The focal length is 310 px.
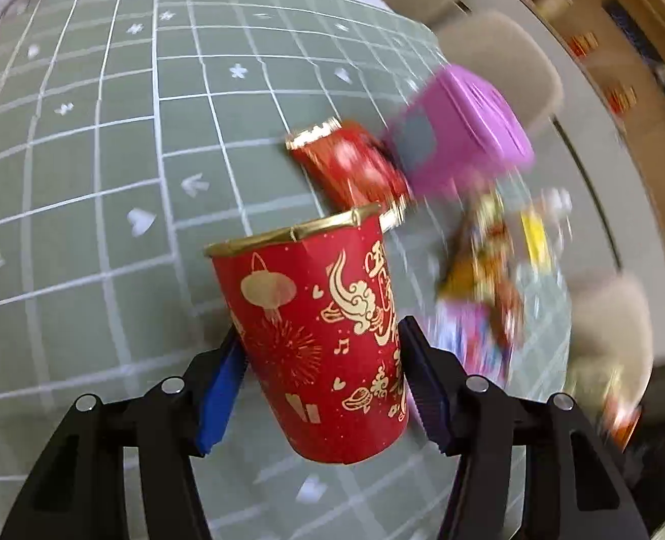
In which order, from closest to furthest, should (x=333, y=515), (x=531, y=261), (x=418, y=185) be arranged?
(x=333, y=515)
(x=418, y=185)
(x=531, y=261)

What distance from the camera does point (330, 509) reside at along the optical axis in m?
0.14

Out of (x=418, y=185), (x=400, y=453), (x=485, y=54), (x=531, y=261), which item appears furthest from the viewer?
(x=485, y=54)

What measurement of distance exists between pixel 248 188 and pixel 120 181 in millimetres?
77

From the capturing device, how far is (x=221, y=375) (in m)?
0.09

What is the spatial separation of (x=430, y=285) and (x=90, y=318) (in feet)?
0.71

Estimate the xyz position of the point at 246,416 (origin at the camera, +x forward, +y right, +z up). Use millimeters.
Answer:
(142, -43, -75)

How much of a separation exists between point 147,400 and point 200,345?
7.4 cm

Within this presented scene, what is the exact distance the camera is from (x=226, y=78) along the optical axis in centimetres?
18.8

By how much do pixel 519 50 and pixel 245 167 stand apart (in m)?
0.86

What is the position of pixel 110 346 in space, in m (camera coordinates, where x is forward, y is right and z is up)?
(0.118, -0.106, -0.038)

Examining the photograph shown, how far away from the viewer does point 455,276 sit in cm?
21.6

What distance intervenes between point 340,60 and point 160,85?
176mm

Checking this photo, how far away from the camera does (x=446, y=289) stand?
0.713 ft

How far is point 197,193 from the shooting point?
0.524 feet

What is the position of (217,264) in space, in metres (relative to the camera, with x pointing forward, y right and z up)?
(0.087, -0.033, 0.001)

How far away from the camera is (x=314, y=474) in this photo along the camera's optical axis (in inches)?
5.82

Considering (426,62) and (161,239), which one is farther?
(426,62)

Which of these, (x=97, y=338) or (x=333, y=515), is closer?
(x=97, y=338)

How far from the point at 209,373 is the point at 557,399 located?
101mm

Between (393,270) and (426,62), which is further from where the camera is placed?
(426,62)

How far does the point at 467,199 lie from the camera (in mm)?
273

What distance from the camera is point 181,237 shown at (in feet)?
0.49
